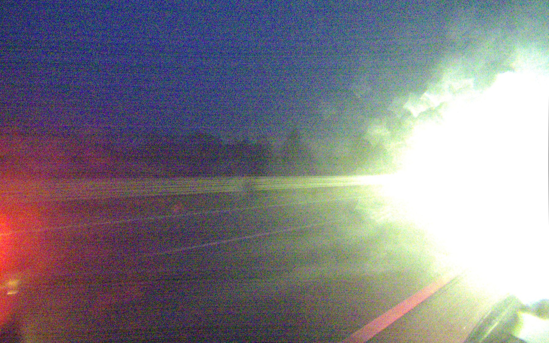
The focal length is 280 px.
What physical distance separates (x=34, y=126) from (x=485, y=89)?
3.50 metres

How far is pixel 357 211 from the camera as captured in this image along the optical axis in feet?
32.9

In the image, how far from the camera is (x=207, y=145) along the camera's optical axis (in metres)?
70.5

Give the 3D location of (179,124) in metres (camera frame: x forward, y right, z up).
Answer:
(2.27, -0.73, 0.34)

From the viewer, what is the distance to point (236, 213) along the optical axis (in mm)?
9532

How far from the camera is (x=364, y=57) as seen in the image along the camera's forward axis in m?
1.07

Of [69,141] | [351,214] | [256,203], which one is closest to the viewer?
[69,141]

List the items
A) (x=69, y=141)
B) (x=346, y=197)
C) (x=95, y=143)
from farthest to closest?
(x=346, y=197)
(x=95, y=143)
(x=69, y=141)

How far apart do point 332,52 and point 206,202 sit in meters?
12.2

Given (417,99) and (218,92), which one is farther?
(417,99)

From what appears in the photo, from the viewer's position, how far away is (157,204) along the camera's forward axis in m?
11.6

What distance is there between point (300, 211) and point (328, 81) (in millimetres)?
9006

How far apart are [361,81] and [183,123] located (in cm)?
162

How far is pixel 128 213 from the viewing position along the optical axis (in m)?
9.25

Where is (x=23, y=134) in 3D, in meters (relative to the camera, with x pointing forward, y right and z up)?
(2.17, -1.89, 0.25)

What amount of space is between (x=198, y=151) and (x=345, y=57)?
71144 mm

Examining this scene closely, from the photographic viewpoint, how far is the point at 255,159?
7186 cm

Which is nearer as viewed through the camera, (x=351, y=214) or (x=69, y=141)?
(x=69, y=141)

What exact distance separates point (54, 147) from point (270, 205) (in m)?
9.49

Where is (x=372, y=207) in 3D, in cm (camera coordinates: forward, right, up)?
(1124, 401, -149)

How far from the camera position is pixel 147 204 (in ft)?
37.5

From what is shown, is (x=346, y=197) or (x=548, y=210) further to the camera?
(x=346, y=197)

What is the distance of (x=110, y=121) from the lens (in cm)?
242
